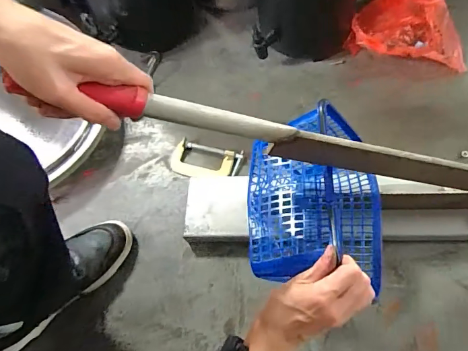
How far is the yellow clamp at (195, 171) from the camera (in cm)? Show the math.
Endpoints: (170, 154), (238, 169)
Physical size ≈ 14.2 cm
Size in pixels = √((238 − 170)² + (169 − 154)²) = 70 px
Focal length ≈ 380 px
Depth = focal length × physical size ÷ size in pixels = 380 × 14.2 ÷ 70 = 77.1 cm
